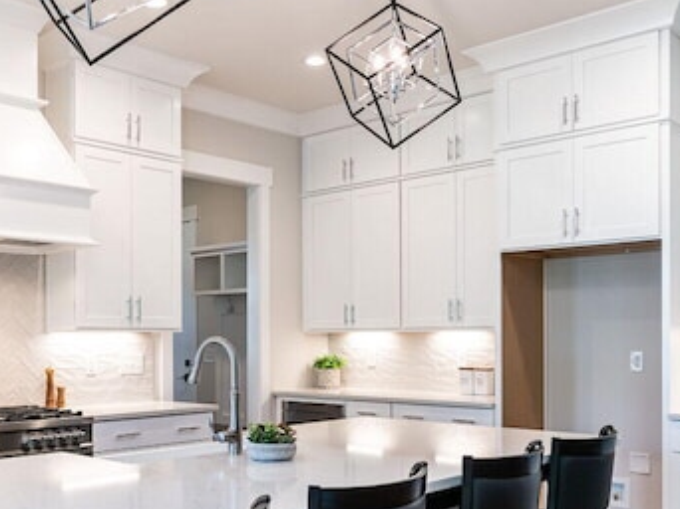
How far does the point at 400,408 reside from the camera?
5.43 m

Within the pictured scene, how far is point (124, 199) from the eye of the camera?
4.88 metres

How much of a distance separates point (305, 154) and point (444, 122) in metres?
1.30

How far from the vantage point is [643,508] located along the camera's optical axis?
4981mm

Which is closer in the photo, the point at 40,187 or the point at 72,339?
the point at 40,187

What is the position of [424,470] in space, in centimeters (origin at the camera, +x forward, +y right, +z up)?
(205, 22, -56)

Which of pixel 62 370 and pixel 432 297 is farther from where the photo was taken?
pixel 432 297

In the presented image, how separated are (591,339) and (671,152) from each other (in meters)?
1.38

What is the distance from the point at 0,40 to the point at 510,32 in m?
2.87

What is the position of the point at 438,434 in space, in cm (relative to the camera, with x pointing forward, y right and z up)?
(344, 42, -78)

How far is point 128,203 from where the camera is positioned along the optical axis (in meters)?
4.90

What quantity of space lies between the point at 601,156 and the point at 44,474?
11.7ft

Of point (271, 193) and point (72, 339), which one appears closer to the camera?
point (72, 339)

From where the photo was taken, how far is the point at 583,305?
17.7 feet

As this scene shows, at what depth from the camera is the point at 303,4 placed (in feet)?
14.5

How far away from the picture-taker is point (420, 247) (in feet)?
19.0

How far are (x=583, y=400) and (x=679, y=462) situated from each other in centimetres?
101

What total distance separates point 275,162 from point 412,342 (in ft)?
5.78

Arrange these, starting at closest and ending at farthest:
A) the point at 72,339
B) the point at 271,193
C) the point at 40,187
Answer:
the point at 40,187, the point at 72,339, the point at 271,193

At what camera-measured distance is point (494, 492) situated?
7.62ft

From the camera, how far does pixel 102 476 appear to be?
7.70ft

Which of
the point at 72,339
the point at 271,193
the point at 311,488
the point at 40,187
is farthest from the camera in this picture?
the point at 271,193

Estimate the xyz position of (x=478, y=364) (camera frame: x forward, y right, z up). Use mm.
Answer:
(5720, 979, -791)
